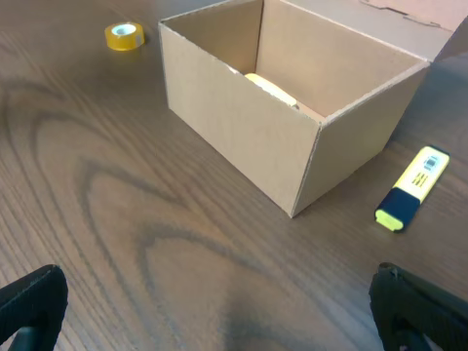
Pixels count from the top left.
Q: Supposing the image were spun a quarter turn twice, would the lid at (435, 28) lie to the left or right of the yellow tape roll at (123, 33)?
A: left
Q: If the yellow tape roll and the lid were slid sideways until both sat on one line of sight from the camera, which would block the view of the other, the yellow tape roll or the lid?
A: the lid
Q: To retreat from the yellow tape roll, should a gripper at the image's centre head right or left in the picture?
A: right
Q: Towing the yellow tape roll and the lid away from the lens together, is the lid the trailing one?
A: yes
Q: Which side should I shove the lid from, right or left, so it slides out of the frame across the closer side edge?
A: left
